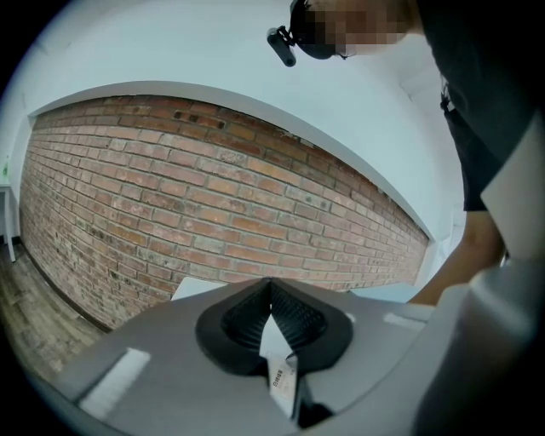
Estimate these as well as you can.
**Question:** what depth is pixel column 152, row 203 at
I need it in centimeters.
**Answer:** 38.2 centimeters

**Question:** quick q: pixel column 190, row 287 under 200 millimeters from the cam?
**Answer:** no

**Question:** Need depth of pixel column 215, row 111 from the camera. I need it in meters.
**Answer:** 0.400 meters

